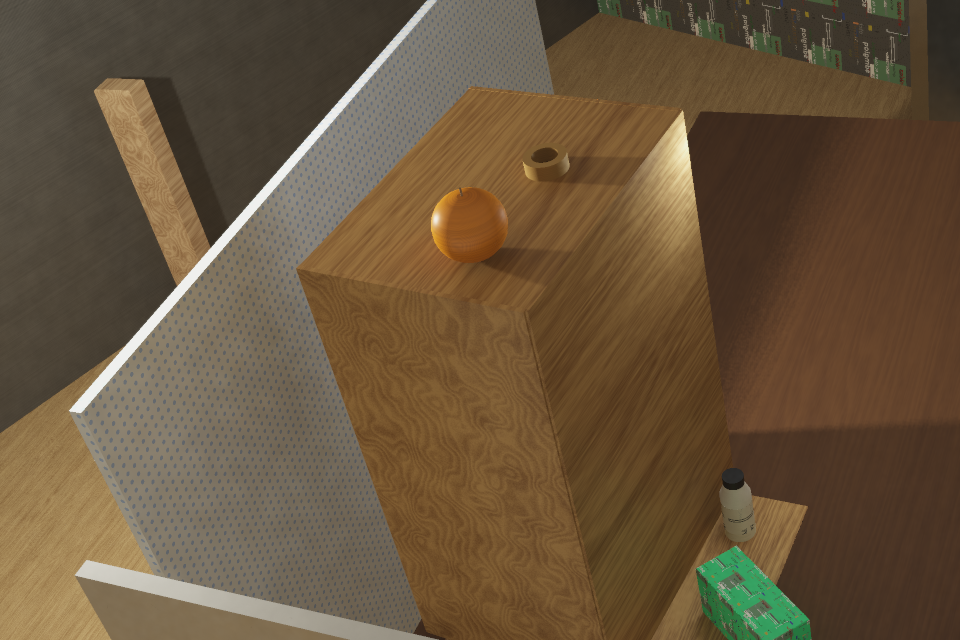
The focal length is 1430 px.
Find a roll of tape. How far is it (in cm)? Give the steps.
Position in the image: (546, 168)
Opposite edges: (524, 167), (567, 157)
Size in pixels = sqrt((567 - 524)**2 + (167 - 157)**2) = 44 px
Real size ~ 5.0 cm
Distance = focal length * real size / size in pixels = 1430 * 5.0 / 44 = 162.5 cm
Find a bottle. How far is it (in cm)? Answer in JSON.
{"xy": [737, 506], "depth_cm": 196.8}
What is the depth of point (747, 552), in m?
1.995
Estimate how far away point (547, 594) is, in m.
1.783
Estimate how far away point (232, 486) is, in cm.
214.5
